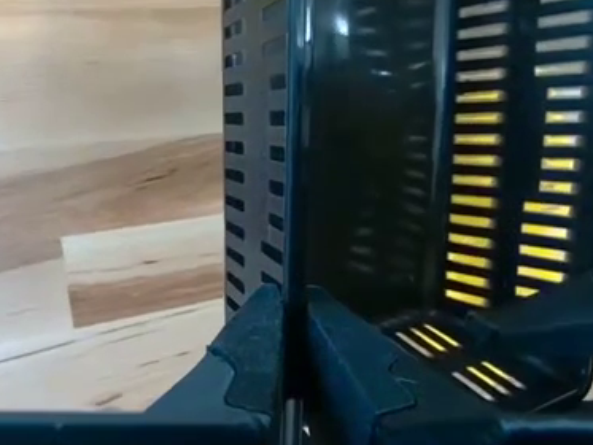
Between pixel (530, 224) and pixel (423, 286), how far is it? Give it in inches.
1.7
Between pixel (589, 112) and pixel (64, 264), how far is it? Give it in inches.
8.7
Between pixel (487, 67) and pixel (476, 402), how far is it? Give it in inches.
5.9
